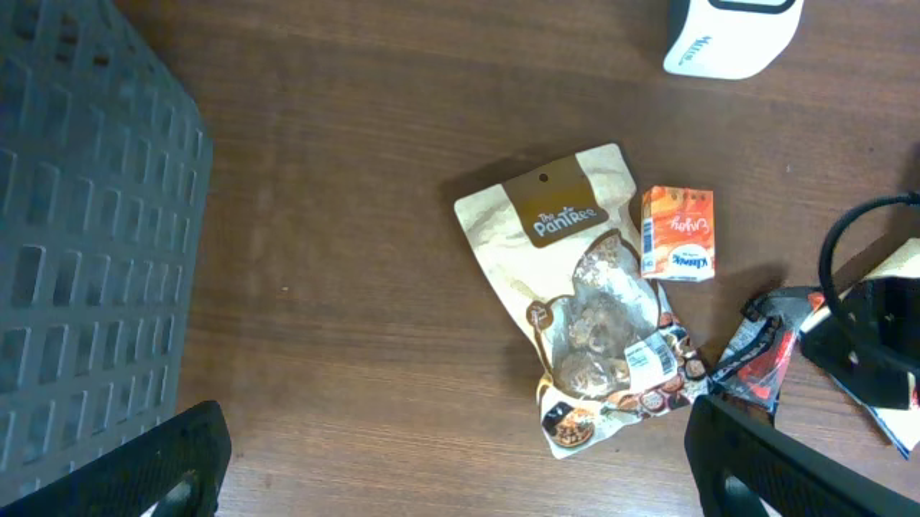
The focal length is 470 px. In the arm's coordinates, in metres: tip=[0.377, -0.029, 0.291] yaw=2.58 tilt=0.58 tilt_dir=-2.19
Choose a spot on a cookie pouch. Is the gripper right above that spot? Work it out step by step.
Cookie pouch: pixel (584, 287)
Where the gripper would land: (445, 343)
Gap right in the image ≈ 0.110 m
Gap up in the image ≈ 0.047 m
Image right, in the arm's axes = (cos(yaw), sin(yaw)) = (cos(2.58), sin(2.58)) = (-0.846, 0.533)
Image up, in the arm's axes = (-sin(yaw), cos(yaw)) = (-0.533, -0.846)
Move = gap right * image right + gap up * image up = 0.110 * (-0.846, 0.533) + 0.047 * (-0.533, -0.846) = (-0.118, 0.019) m
New position = tip + move = (0.377, -0.029) + (-0.118, 0.019) = (0.259, -0.010) m
Distance to move = sqrt((-0.118)^2 + 0.019^2) = 0.120 m
Lined up (within 0.02 m)? 0.120 >= 0.02, so no
